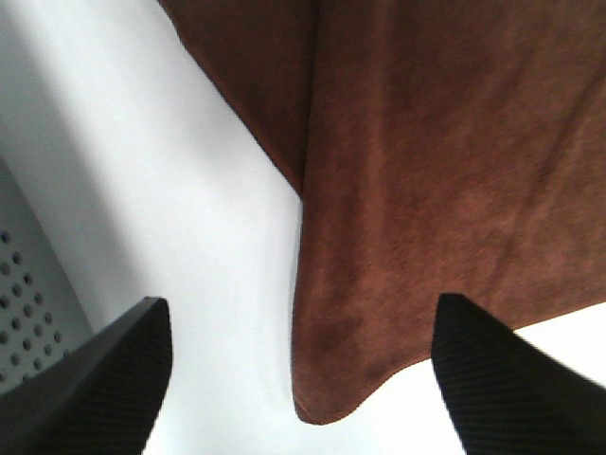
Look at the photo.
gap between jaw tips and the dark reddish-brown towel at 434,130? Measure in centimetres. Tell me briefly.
Straight-line range from the fingertips to the dark reddish-brown towel at 434,130: 13.9 cm.
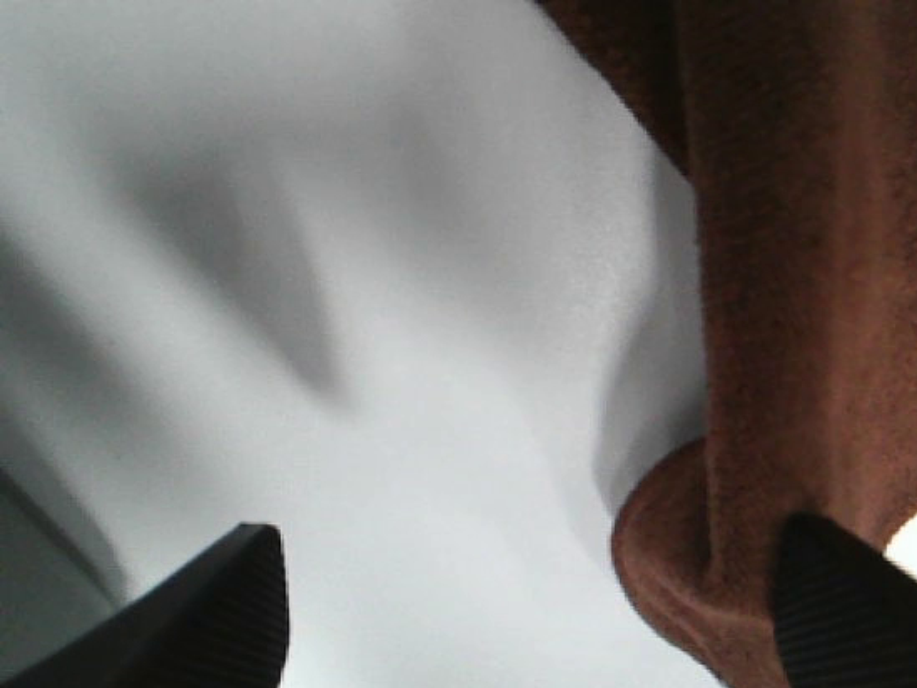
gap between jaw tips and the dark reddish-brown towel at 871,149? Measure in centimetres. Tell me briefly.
Straight-line range from the fingertips to the dark reddish-brown towel at 871,149: 8.2 cm.
